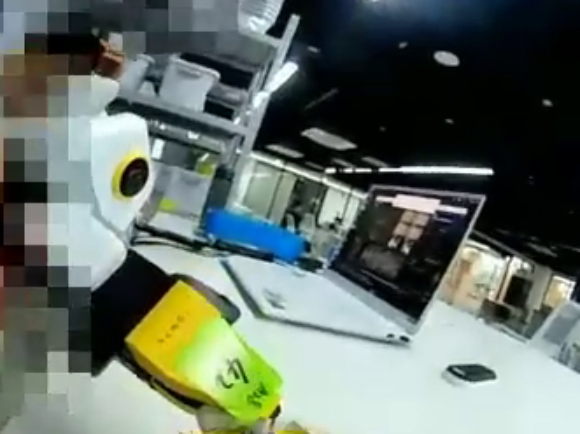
[request] whats closer to the camera the spot at pixel 382,314 or the spot at pixel 381,32
[reply] Checking the spot at pixel 382,314 against the spot at pixel 381,32, the one with less depth is the spot at pixel 382,314.
[request] Pick the farther one: the spot at pixel 246,385 or the spot at pixel 249,41.
[reply] Of the pair the spot at pixel 246,385 and the spot at pixel 249,41, the one farther out is the spot at pixel 249,41.
[request] Any idea how far the spot at pixel 475,249 is from the spot at pixel 423,53?
[reply] As the crow flies, the spot at pixel 475,249 to the spot at pixel 423,53 is 3.7 metres.
